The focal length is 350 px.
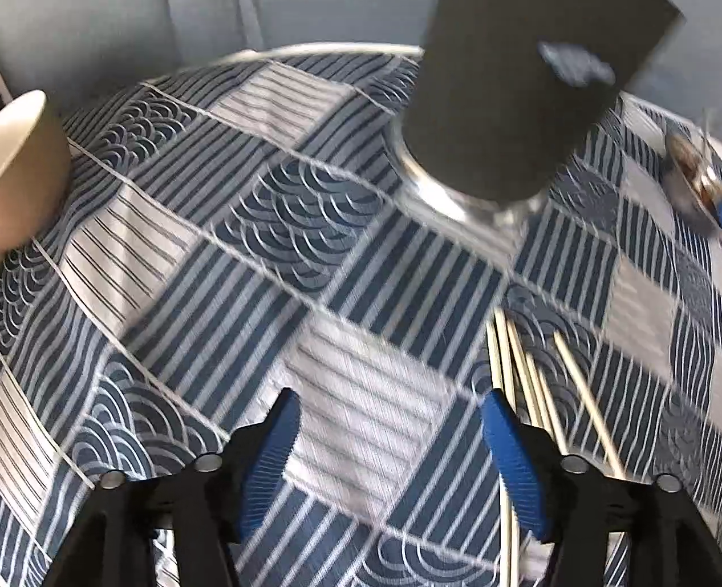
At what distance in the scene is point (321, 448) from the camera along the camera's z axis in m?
0.149

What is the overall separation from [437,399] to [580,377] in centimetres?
8.3

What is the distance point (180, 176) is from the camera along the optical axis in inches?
7.12

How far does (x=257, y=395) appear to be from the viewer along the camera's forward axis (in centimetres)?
15.3

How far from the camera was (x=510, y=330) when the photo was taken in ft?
0.576

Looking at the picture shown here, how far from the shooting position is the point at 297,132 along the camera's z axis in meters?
0.207

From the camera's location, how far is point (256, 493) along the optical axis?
0.075 metres

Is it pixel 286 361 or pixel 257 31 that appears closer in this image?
pixel 286 361

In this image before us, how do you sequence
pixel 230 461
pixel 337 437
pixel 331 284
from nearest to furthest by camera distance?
pixel 230 461 → pixel 337 437 → pixel 331 284

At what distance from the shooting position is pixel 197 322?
162 mm

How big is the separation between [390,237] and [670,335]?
0.202 meters

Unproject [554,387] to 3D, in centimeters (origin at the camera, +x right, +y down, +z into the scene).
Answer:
(10.2, 4.9, 16.2)

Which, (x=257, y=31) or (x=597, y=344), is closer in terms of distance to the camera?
(x=597, y=344)

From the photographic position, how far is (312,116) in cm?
21.3

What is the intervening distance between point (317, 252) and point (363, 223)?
0.101 ft

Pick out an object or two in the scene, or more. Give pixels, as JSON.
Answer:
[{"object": "beige mug", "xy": [3, 179]}]

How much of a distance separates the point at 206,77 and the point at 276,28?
0.214 feet

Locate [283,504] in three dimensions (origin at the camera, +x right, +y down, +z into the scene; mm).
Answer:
(-38, 96, 138)
